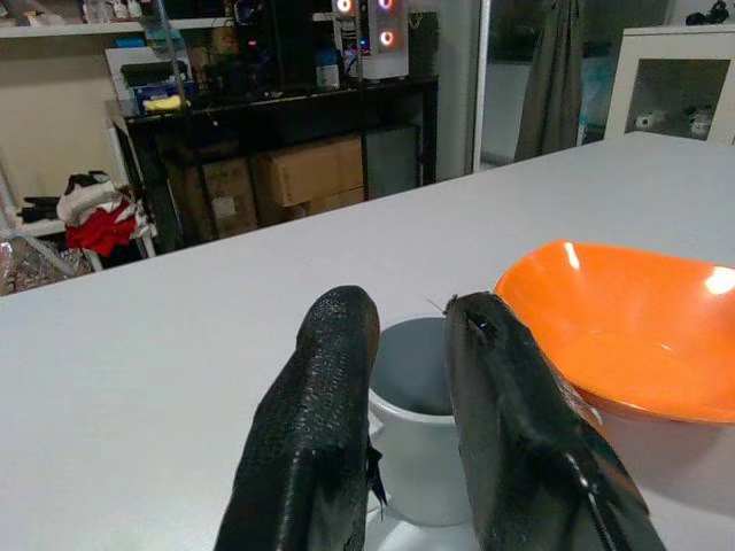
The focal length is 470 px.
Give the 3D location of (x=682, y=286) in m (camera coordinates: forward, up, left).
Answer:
(0.350, -0.008, -0.233)

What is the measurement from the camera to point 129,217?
1513mm

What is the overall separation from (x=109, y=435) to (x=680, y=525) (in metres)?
0.346

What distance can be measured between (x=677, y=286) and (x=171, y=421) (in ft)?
1.251

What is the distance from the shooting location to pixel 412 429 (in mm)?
196

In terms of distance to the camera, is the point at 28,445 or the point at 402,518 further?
the point at 28,445

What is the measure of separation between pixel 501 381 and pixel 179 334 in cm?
39.8

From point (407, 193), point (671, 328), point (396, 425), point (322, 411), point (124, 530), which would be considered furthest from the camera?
point (407, 193)

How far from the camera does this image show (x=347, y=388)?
6.5 cm

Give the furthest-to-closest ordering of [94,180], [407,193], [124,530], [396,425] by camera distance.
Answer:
[94,180]
[407,193]
[124,530]
[396,425]

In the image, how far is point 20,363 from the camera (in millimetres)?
392

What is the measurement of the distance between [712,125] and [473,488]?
50.07 inches

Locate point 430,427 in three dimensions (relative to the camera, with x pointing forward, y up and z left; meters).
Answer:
(0.193, -0.062, -0.024)

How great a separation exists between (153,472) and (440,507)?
7.05 inches

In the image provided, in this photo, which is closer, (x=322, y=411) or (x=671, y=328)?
(x=322, y=411)

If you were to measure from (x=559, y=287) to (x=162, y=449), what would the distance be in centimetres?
31.1

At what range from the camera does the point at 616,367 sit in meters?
0.336

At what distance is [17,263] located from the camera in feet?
4.784

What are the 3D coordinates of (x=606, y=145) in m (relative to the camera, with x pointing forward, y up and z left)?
(0.921, 0.258, -0.463)

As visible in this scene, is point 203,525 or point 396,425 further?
point 203,525

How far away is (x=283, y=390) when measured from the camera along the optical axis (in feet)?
0.215

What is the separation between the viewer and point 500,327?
3.00 inches

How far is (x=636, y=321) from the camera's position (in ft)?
1.185
